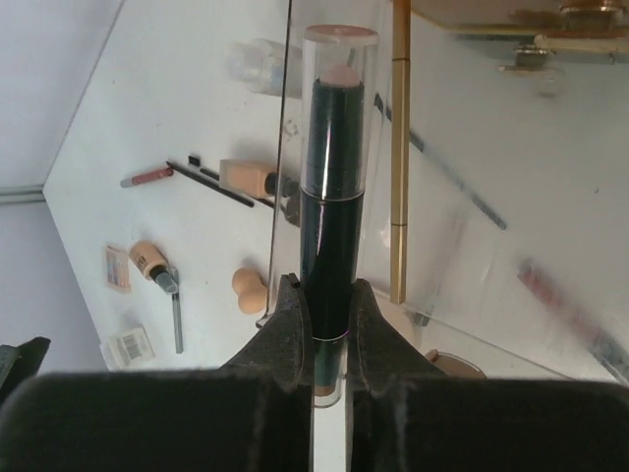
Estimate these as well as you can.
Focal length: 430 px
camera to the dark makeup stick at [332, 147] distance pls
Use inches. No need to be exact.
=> 4
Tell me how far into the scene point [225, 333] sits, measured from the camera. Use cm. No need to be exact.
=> 57
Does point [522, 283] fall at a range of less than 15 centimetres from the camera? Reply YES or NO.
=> NO.
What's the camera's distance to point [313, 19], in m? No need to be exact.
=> 0.40
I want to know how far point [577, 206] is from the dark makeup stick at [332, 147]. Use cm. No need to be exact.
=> 25
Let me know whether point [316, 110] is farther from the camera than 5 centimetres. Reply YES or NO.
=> YES.
